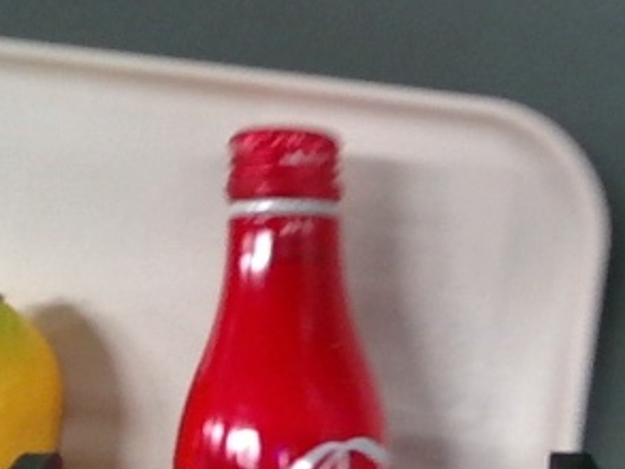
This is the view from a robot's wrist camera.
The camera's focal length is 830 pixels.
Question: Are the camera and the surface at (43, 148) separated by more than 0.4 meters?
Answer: nope

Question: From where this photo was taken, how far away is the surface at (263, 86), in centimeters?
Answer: 24.4 centimeters

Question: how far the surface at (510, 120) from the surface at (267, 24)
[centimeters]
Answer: 8.0 centimeters

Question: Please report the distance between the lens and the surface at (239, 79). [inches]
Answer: 9.6 inches

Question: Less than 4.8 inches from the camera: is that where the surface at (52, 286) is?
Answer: nope

